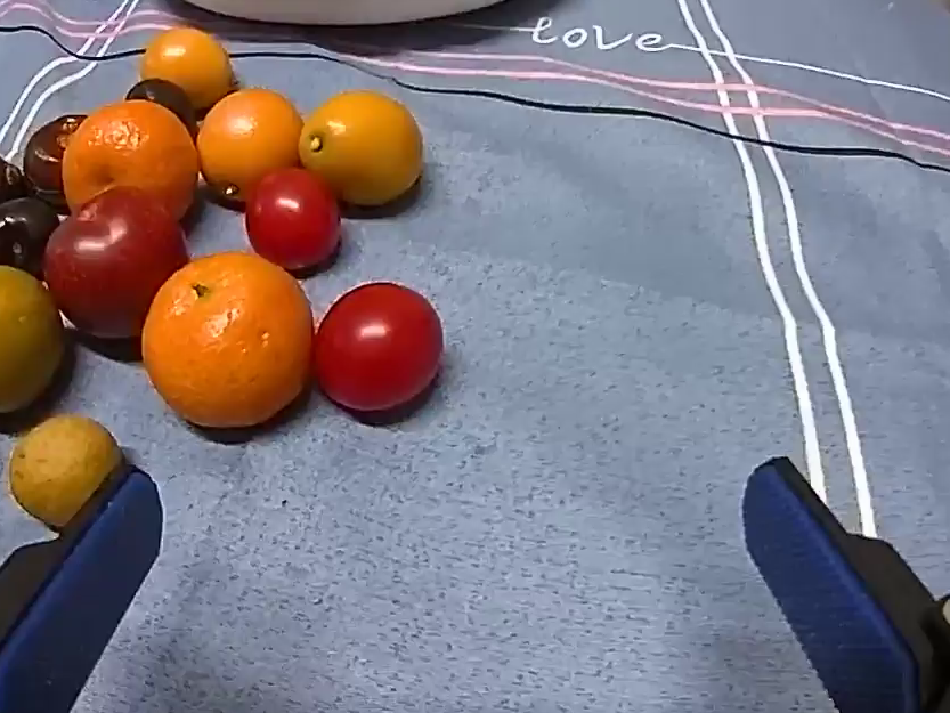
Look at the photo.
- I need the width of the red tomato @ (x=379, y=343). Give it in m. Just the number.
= 0.03
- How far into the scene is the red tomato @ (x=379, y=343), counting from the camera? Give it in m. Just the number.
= 0.16
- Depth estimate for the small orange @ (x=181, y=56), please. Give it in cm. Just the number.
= 25
